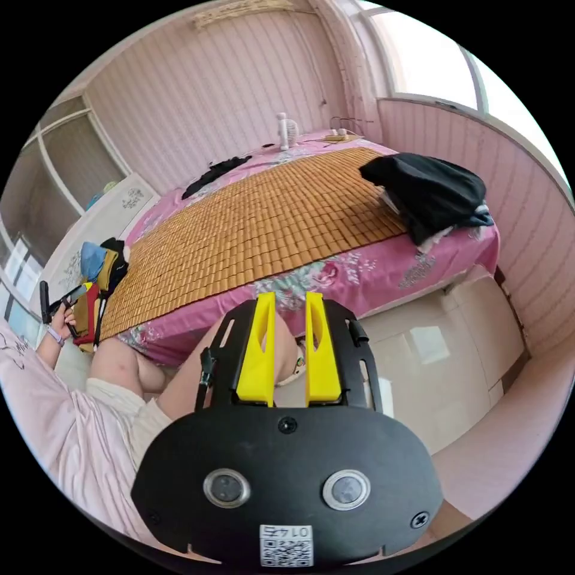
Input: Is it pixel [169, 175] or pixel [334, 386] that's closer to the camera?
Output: pixel [334, 386]
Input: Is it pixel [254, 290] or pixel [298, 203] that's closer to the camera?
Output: pixel [254, 290]
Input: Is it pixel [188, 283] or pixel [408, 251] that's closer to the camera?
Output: pixel [408, 251]
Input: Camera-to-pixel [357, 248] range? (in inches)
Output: 15.0
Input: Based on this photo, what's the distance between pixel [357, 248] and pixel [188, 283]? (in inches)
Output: 19.7
